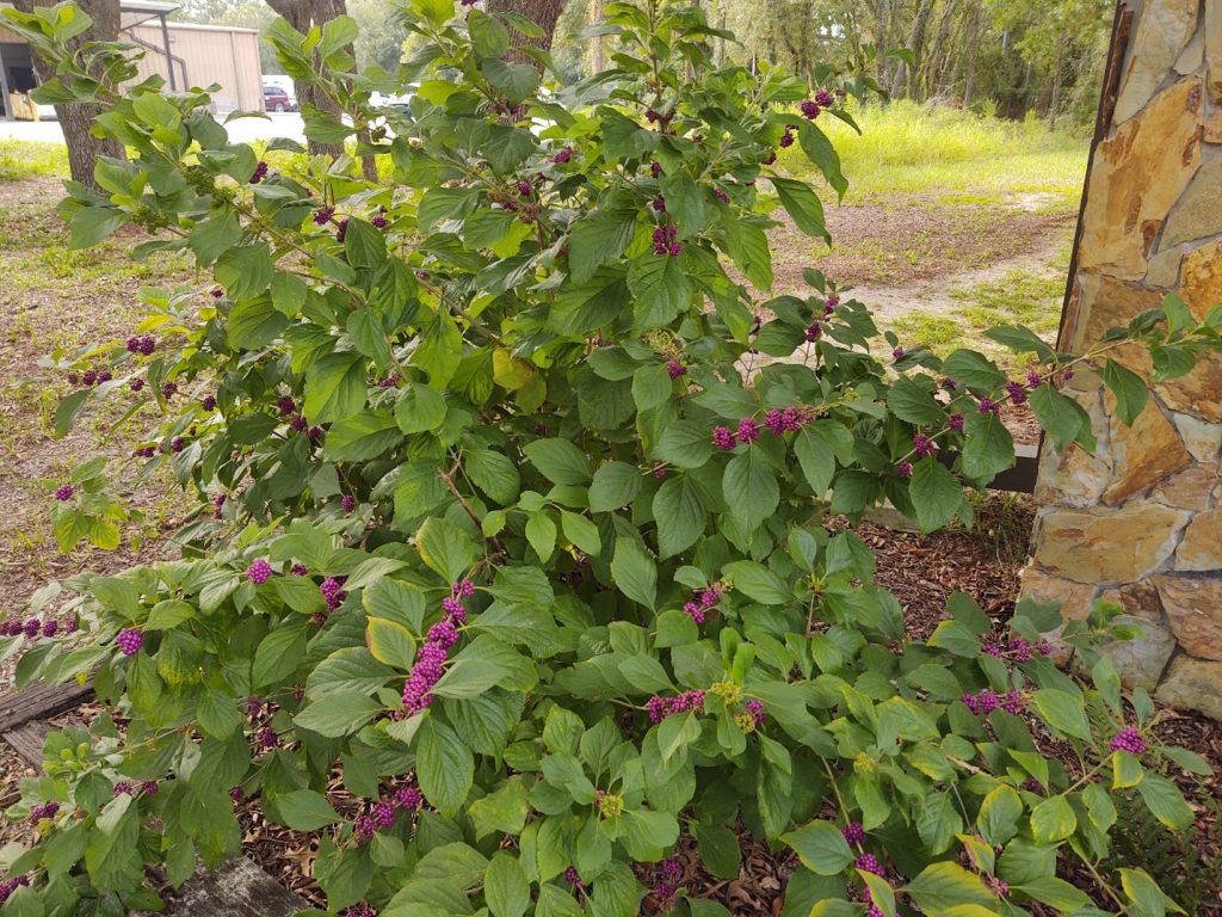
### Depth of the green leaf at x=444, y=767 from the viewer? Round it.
Roughly 1.3 m.

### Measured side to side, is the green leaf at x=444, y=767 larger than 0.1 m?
no

